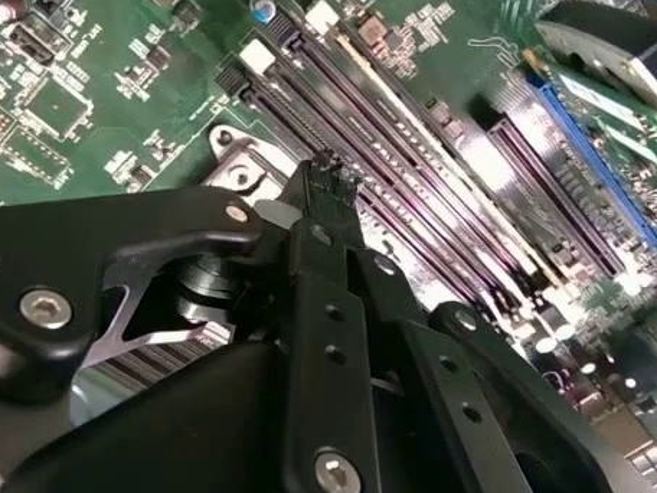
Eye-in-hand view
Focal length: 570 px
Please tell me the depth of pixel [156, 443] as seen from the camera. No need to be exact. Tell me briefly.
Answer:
Close to 7 cm.
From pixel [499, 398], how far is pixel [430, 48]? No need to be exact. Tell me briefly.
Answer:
Close to 12 cm.
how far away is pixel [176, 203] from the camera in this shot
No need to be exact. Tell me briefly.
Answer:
Somewhere near 11 cm.
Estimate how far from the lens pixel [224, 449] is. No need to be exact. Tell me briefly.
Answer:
Around 7 cm.
